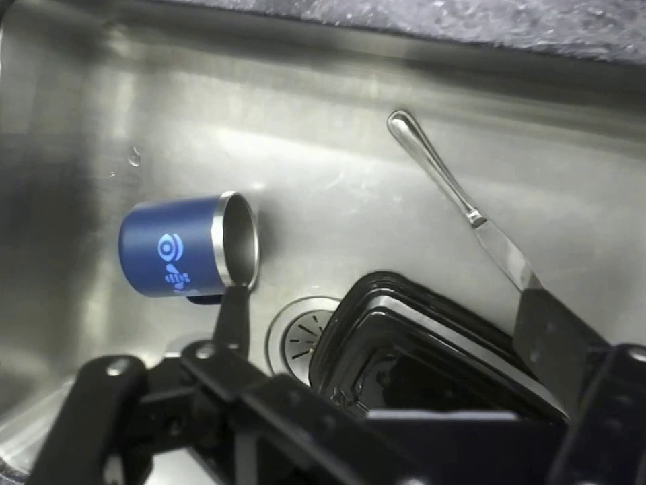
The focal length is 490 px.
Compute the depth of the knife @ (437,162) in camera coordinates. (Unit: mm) 429
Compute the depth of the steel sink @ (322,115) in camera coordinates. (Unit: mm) 453
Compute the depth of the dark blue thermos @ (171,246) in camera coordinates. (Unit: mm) 422
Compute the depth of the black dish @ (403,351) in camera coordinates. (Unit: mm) 422
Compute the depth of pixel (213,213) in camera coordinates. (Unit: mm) 418
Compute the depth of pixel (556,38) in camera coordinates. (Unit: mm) 270
